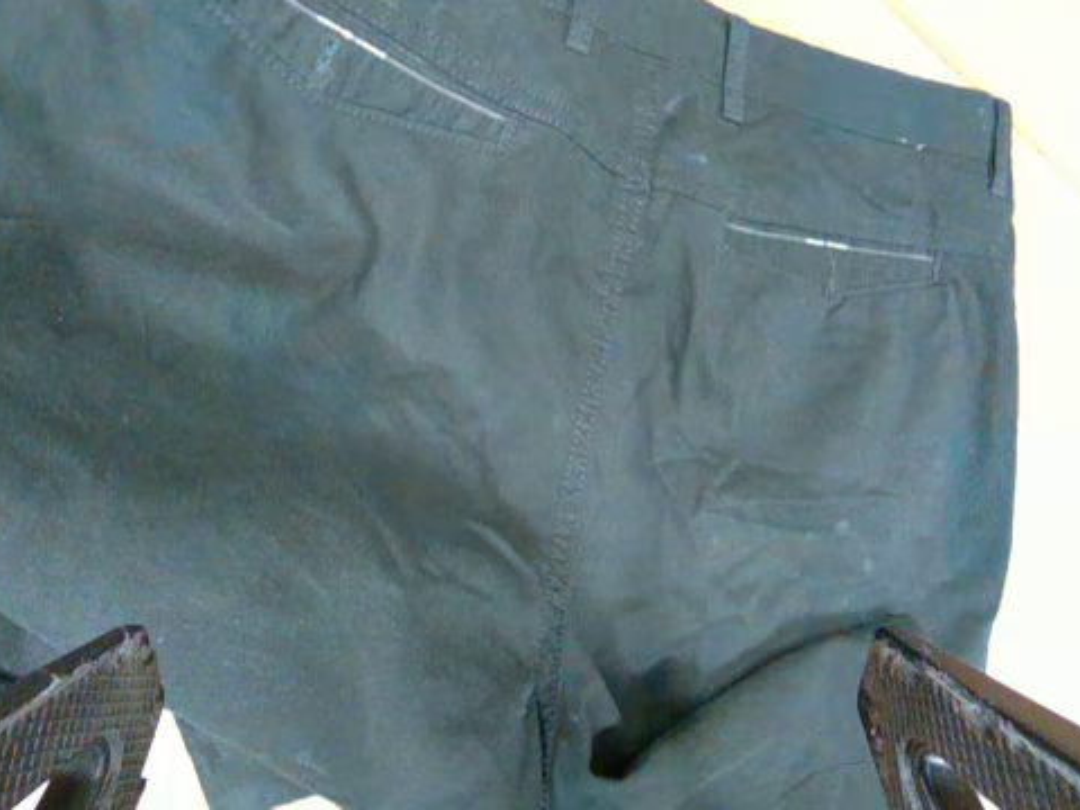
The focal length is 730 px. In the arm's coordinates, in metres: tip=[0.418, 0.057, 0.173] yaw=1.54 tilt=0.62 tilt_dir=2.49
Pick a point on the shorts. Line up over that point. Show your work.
Shorts: at (469, 385)
Going straight down, the gripper lands at: (322, 517)
Error right in the image ≈ 0.058 m
Error up in the image ≈ 0.048 m
Image right, in the arm's axes = (cos(yaw), sin(yaw)) = (cos(1.54), sin(1.54)) = (0.031, 1.000)
Image up, in the arm's axes = (-sin(yaw), cos(yaw)) = (-1.000, 0.031)
Move = error right * image right + error up * image up = 0.058 * (0.031, 1.000) + 0.048 * (-1.000, 0.031) = (-0.046, 0.059) m
Target = tip + move = (0.418, 0.057) + (-0.046, 0.059) = (0.372, 0.116) m
Length of the move = sqrt((-0.046)^2 + 0.059^2) = 0.075 m
Lined up already (within 0.02 m)? 0.075 >= 0.02, so no
